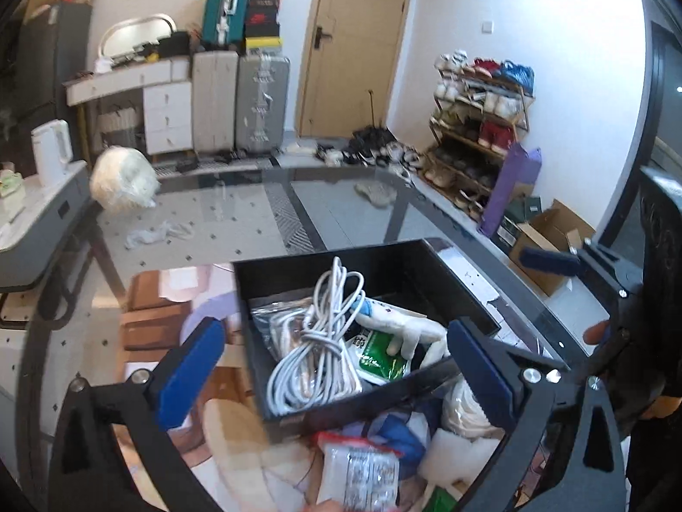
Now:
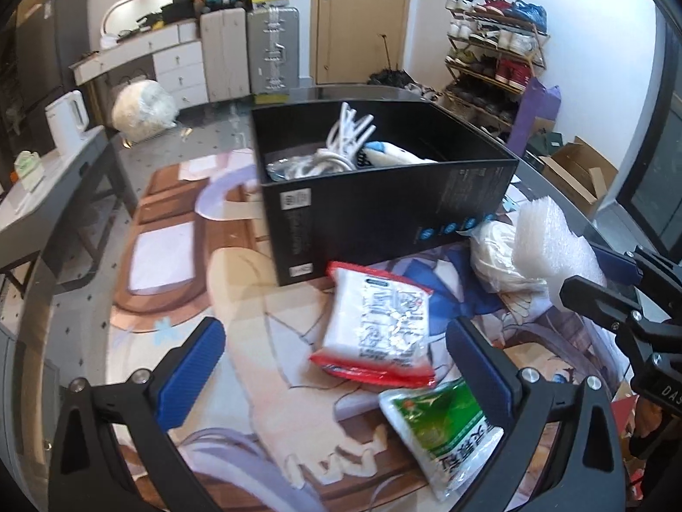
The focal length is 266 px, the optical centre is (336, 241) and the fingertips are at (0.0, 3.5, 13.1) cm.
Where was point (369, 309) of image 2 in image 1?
[351, 480]
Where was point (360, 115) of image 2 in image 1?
[350, 273]
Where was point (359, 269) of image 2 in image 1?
[342, 438]
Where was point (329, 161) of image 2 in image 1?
[319, 343]
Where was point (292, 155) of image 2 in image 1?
[276, 301]
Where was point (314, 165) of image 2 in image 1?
[303, 343]
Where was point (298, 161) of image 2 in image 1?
[283, 310]
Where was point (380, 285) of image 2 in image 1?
[360, 459]
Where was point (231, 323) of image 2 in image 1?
[232, 472]
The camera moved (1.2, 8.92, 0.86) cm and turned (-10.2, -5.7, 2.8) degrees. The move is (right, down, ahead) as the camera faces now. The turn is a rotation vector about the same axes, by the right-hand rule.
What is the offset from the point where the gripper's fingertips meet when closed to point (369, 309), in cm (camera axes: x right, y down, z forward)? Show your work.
Same point in image 1: (351, 480)
Lens distortion: too large to triangulate
Depth by eye ≈ 12.6 cm
Right of the camera = (x - centre x) · depth / focal length = (369 - 336) · 12.6 / 266 = 1.6 cm
Down from the camera = (y - centre y) · depth / focal length = (309 - 241) · 12.6 / 266 = 3.2 cm
Offset = (right, down, depth) - fingertips = (1.6, 3.2, 12.6) - (0.0, 3.5, 13.1) = (1.6, -0.3, -0.5) cm
Would closing now pinch that exact spot? yes
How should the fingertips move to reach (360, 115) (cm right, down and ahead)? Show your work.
Same point in image 1: (350, 273)
Lens distortion: too large to triangulate
Depth by eye ≈ 21.7 cm
Right of the camera ≈ 2.1 cm
Down from the camera ≈ -11.2 cm
Offset = (right, down, depth) - fingertips = (2.1, -11.2, 21.7) - (0.0, 3.5, 13.1) = (2.1, -14.7, 8.6) cm
Would closing now pinch that exact spot? no
